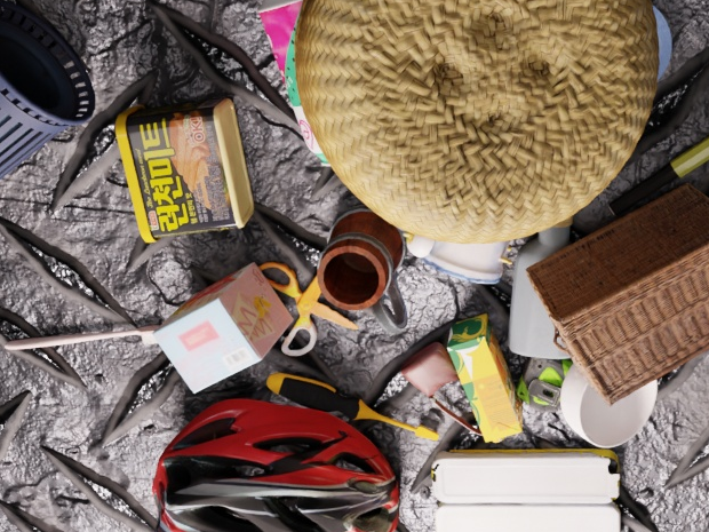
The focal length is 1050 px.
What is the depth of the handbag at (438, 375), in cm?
113.2
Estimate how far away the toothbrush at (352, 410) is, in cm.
114.3
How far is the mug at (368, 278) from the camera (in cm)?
104.3
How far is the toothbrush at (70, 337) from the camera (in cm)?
115.0
